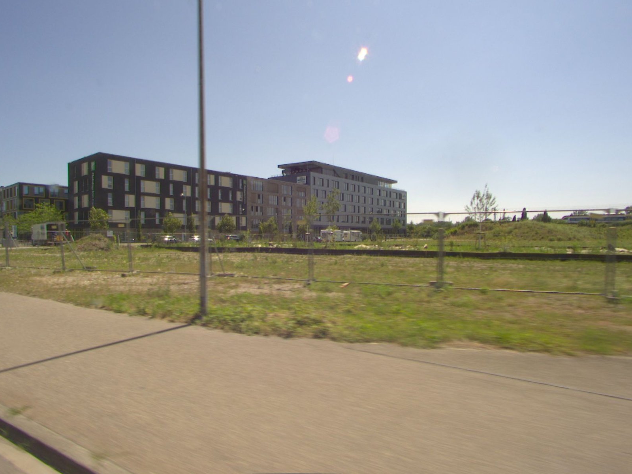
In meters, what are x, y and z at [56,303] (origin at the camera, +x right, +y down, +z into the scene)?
(-5.75, 1.41, 8.24)

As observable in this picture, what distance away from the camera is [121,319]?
6.56 m

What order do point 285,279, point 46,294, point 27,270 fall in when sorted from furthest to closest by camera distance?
1. point 27,270
2. point 285,279
3. point 46,294

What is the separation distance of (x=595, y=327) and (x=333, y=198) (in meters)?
32.7

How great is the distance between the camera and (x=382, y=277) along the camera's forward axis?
1365 centimetres

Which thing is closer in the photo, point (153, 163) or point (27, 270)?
point (27, 270)

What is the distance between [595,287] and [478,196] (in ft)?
83.7

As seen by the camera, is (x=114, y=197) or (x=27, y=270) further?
(x=114, y=197)

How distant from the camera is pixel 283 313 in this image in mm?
7098

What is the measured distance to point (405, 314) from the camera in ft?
21.9

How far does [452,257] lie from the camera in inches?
1064

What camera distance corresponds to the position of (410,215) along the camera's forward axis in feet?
33.4

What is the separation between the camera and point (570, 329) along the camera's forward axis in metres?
6.21

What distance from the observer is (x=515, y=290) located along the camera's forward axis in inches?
413

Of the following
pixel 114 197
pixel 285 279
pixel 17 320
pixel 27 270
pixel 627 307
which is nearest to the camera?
pixel 17 320

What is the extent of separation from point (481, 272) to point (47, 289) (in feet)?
51.8

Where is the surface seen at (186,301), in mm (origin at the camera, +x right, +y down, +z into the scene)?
(-2714, 1296, 7962)

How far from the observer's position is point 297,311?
21.1 ft

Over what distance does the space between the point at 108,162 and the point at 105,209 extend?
833 centimetres

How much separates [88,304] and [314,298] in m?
4.87

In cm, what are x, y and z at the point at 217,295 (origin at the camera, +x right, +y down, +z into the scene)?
(-230, 132, 888)

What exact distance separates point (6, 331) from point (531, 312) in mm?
8992

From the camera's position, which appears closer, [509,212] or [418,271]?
[509,212]
